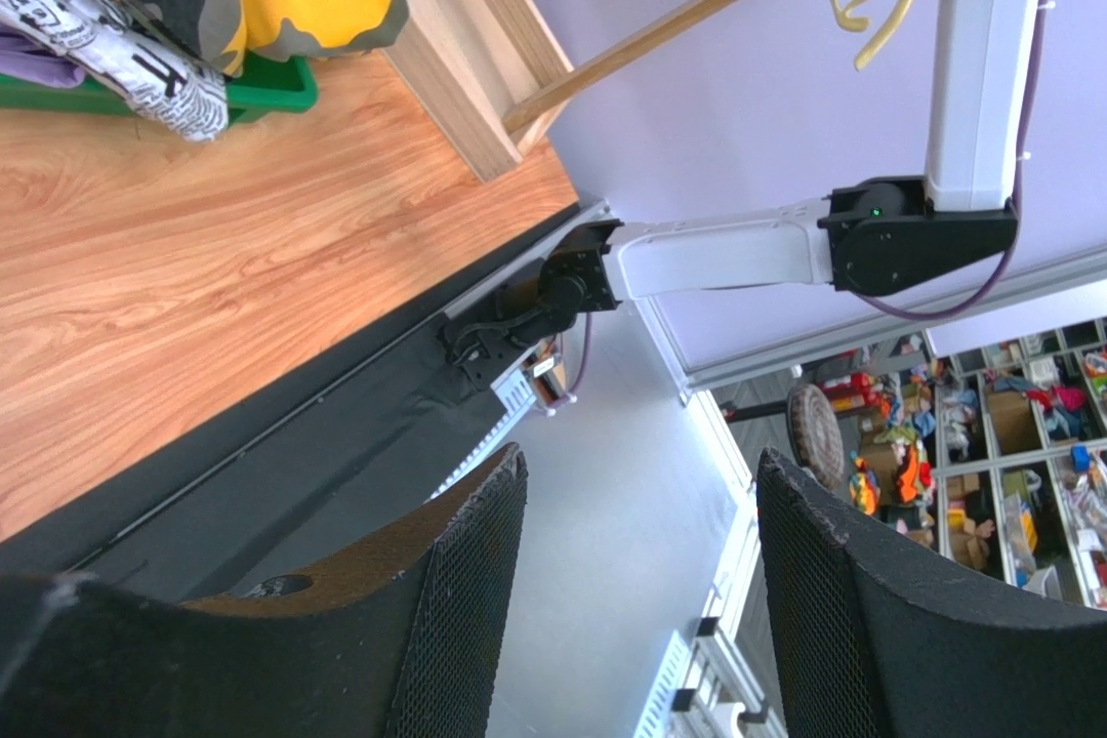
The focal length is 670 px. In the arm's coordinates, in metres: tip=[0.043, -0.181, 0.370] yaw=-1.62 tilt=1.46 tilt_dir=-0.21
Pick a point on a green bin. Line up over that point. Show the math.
Green bin: pixel (272, 88)
Where the gripper would land: (31, 606)
Offset right in the picture ≈ -0.011 m (measured in the arm's xy plane; from this camera angle, the point appears right of the landing spot)
Offset up in the picture ≈ 0.329 m
Picture right, in the arm's axes = (cos(yaw), sin(yaw)) = (cos(-1.62), sin(-1.62)) = (-0.049, -0.999)
Picture up, in the arm's axes = (-sin(yaw), cos(yaw)) = (0.999, -0.049)
Move = offset right * picture right + offset up * picture up = -0.011 * (-0.049, -0.999) + 0.329 * (0.999, -0.049) = (0.329, -0.005) m
New position = tip + move = (0.043, -0.181) + (0.329, -0.005) = (0.372, -0.186) m
Length of the move = sqrt(0.329^2 + (-0.005)^2) = 0.329 m
Lined up to begin with (within 0.02 m)? 0.329 >= 0.02, so no
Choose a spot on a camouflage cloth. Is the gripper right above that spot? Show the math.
Camouflage cloth: pixel (340, 32)
Where the gripper would land: (31, 606)
Offset right in the picture ≈ -0.014 m (measured in the arm's xy plane; from this camera angle, the point appears right of the landing spot)
Offset up in the picture ≈ 0.313 m
Picture right, in the arm's axes = (cos(yaw), sin(yaw)) = (cos(-1.62), sin(-1.62)) = (-0.049, -0.999)
Picture up, in the arm's axes = (-sin(yaw), cos(yaw)) = (0.999, -0.049)
Move = offset right * picture right + offset up * picture up = -0.014 * (-0.049, -0.999) + 0.313 * (0.999, -0.049) = (0.313, -0.001) m
New position = tip + move = (0.043, -0.181) + (0.313, -0.001) = (0.356, -0.182) m
Length of the move = sqrt(0.313^2 + (-0.001)^2) = 0.313 m
Lined up (within 0.02 m)? 0.313 >= 0.02, so no
